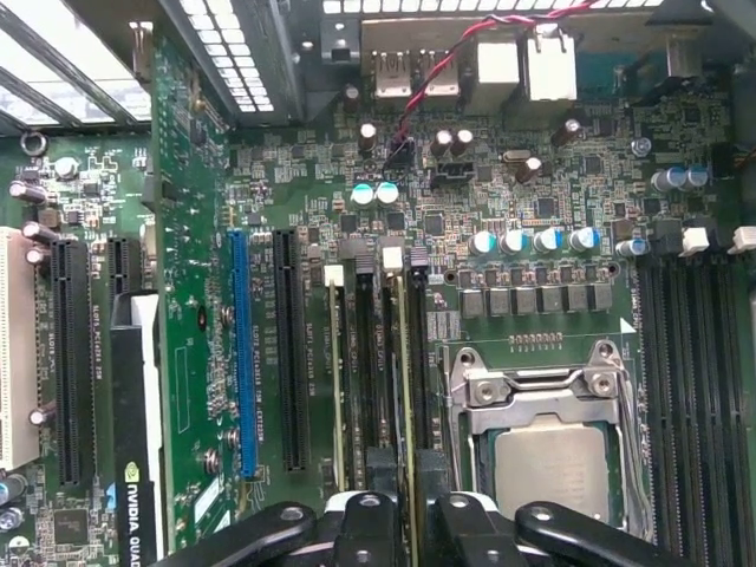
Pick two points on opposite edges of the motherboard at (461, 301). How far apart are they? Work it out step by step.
True size ≈ 28.3 cm
Opposite edges: (33, 301), (747, 301)
Size in pixels = 747 - 33 = 714 px
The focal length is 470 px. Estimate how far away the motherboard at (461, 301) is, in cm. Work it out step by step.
Distance from the camera = focal length * true size / size in pixels = 470 * 28.3 / 714 = 18.6 cm
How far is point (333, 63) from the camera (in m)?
0.166
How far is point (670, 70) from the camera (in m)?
0.167
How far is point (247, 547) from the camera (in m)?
0.080
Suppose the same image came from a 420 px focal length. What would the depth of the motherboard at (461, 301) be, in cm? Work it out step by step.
Distance from the camera = focal length * true size / size in pixels = 420 * 28.3 / 714 = 16.6 cm
